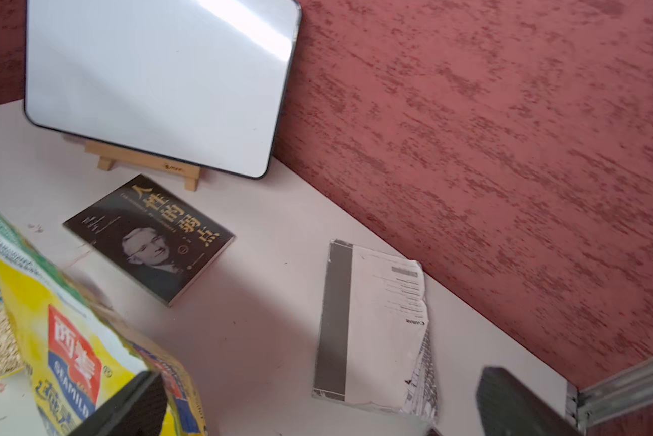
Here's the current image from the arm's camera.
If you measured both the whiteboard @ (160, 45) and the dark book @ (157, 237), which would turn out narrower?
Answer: The dark book
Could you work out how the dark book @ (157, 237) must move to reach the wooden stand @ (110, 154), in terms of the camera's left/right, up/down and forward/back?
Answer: Left 0.100m / up 0.129m / forward 0.040m
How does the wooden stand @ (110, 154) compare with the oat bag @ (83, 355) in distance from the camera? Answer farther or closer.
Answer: Farther
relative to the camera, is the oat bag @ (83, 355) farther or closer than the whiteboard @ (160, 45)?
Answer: Closer
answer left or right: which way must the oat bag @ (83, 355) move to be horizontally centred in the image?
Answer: Right
